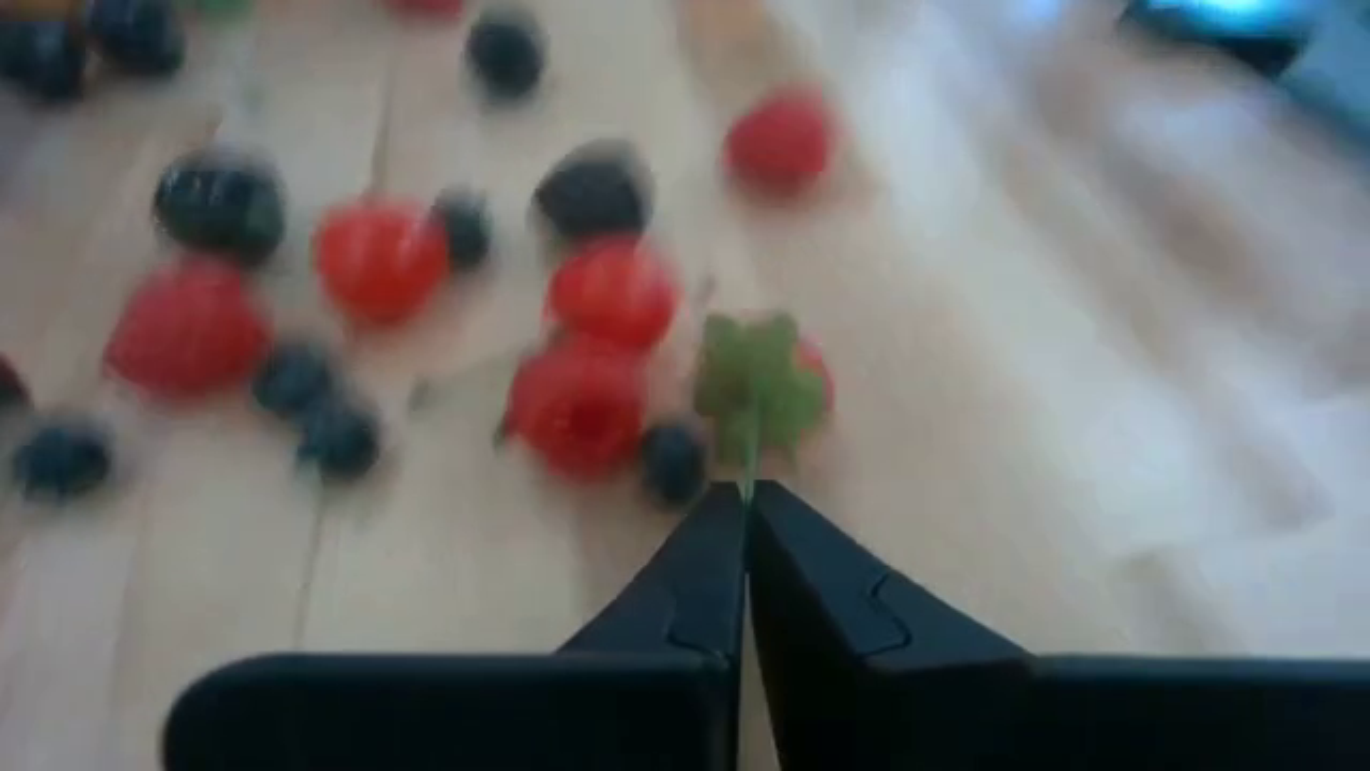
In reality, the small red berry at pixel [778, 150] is 1.1 inches wide.
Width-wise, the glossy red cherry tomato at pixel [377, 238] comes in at 0.9 inches.
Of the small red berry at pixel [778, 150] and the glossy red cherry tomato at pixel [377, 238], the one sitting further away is the small red berry.
